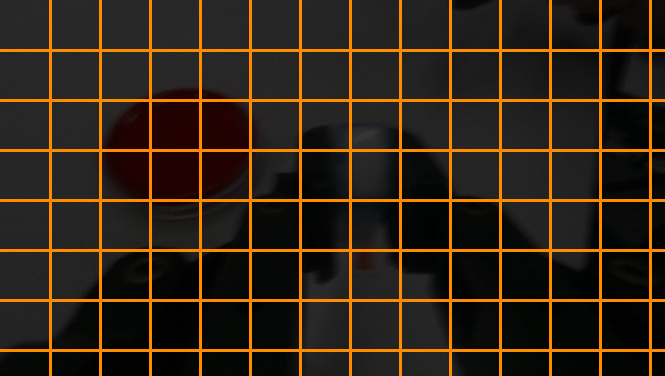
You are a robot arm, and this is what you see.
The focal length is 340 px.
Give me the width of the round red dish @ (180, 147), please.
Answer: About 0.074 metres across.
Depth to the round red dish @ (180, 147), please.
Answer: Roughly 0.180 metres.
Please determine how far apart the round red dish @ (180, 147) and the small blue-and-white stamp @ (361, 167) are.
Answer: Best guess: 0.121 metres.
